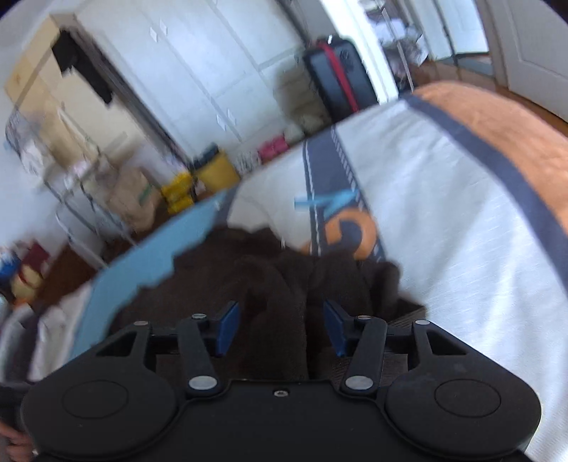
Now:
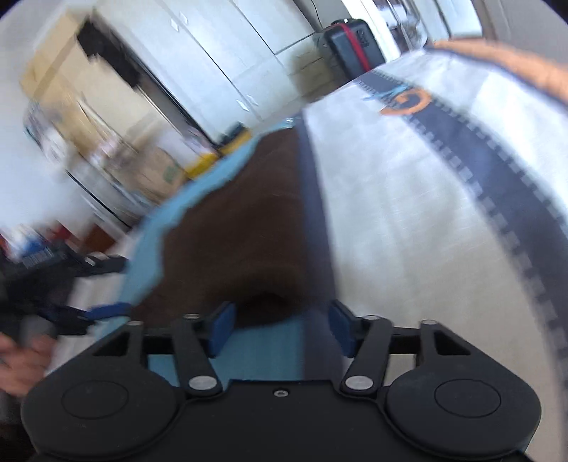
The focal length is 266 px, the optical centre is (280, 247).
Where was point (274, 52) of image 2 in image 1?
[258, 66]
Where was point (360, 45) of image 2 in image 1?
[343, 69]
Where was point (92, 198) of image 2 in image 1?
[69, 214]
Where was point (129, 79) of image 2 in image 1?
[103, 95]
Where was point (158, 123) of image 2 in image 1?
[136, 138]
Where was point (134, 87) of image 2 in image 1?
[107, 104]
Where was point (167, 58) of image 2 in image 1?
[145, 71]
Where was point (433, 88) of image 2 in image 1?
[389, 216]
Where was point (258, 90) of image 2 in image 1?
[239, 107]
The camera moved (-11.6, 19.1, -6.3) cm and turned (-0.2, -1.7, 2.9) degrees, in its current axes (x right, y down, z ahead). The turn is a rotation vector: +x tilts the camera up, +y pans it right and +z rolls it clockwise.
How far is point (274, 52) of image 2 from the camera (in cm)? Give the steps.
Same point in image 1: (258, 66)
Lens distortion: too large to triangulate
Depth ≈ 147.3 cm
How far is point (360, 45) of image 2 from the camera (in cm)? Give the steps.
Same point in image 1: (343, 69)
Lens distortion: too large to triangulate
Depth ≈ 85.1 cm
